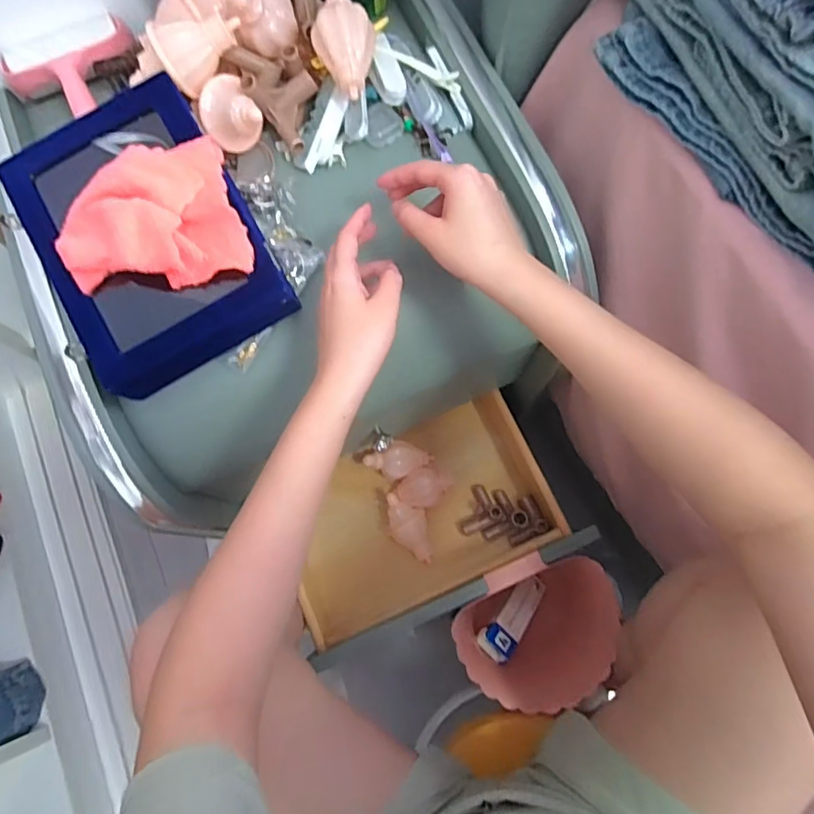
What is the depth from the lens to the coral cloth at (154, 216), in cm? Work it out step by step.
Edges: (55, 245), (252, 245)
Actual span across the line of sight ≈ 14.4 cm
Span in the image = 252 − 55 = 197 px
Focal length ≈ 550 px
Depth = focal length × actual span ÷ span in the image = 550 × 14.4 ÷ 197 = 40.2 cm
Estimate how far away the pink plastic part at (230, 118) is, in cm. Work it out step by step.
Edges: (207, 82), (251, 149)
Actual span across the line of sight ≈ 6.7 cm
Span in the image = √((251 − 207)² + (149 − 82)²) = 80 px
Depth = focal length × actual span ÷ span in the image = 550 × 6.7 ÷ 80 = 46.1 cm
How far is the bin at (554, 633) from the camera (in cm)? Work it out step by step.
Edges: (468, 677), (619, 603)
Actual span across the line of sight ≈ 21.0 cm
Span in the image = √((619 − 468)² + (677 − 603)²) = 168 px
Depth = focal length × actual span ÷ span in the image = 550 × 21.0 ÷ 168 = 68.8 cm
